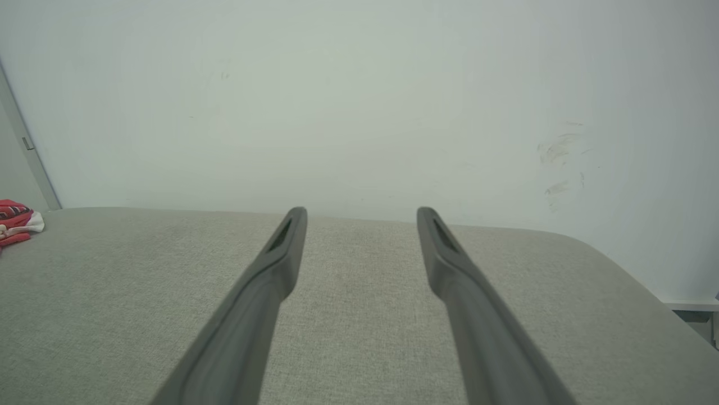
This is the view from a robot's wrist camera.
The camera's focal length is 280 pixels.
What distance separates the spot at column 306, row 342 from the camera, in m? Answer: About 0.249 meters.
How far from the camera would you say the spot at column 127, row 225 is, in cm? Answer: About 46.4 centimeters from the camera.
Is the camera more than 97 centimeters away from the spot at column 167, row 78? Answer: no
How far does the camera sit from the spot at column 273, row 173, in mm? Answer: Approximately 670 millimeters.
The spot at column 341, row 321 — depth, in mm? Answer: 270 millimeters or so.
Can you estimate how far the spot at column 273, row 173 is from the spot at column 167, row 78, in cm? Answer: About 32.2 centimeters, straight-line.
